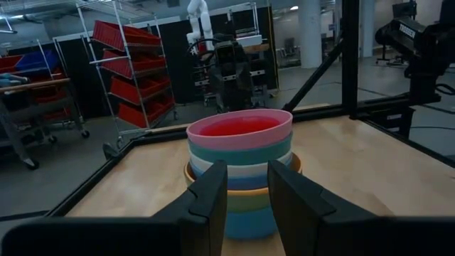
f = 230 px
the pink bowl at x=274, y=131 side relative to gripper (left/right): right
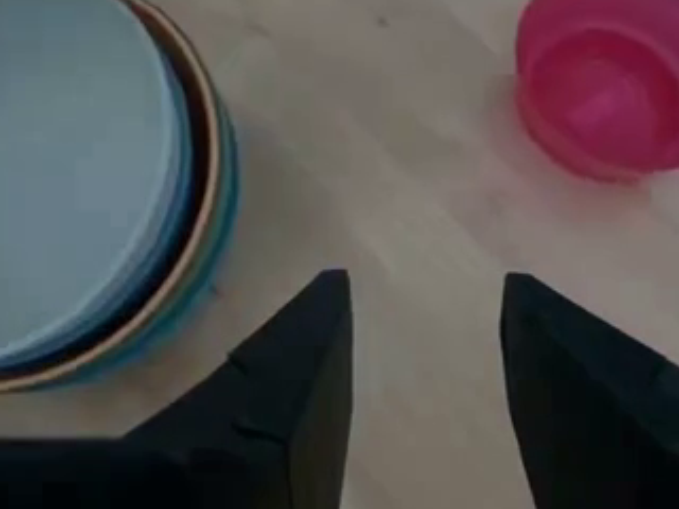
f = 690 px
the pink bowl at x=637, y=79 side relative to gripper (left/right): right
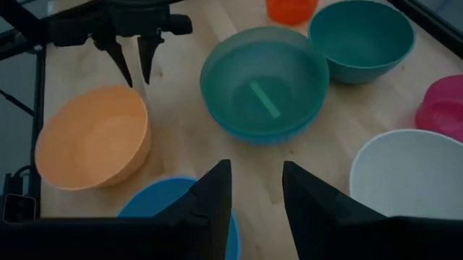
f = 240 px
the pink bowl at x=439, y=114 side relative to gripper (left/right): right
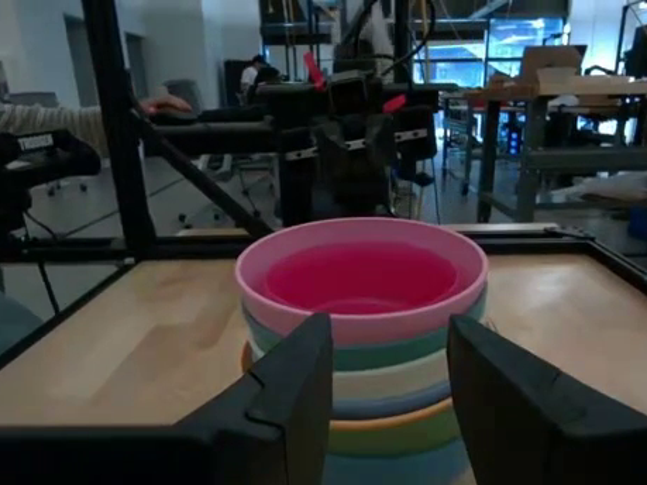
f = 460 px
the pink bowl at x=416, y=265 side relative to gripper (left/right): right
